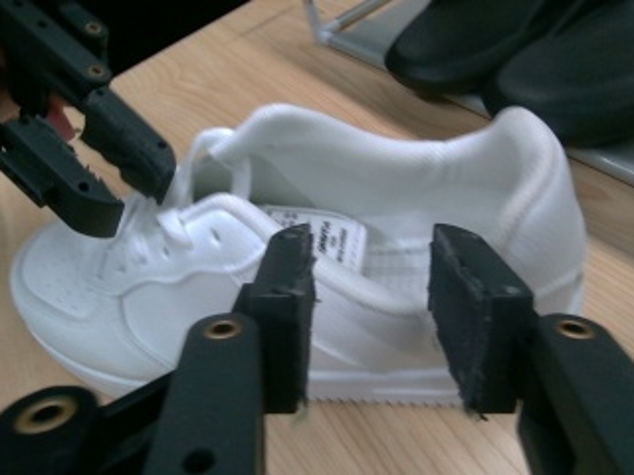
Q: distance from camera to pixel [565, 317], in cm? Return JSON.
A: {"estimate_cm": 7.2}
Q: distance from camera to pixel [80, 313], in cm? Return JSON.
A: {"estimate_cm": 19.1}
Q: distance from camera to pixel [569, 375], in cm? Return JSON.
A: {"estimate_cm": 5.9}
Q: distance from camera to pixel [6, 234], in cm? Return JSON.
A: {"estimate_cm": 35.1}
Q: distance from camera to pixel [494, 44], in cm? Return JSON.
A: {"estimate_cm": 26.2}
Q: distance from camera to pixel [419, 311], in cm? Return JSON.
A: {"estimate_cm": 12.9}
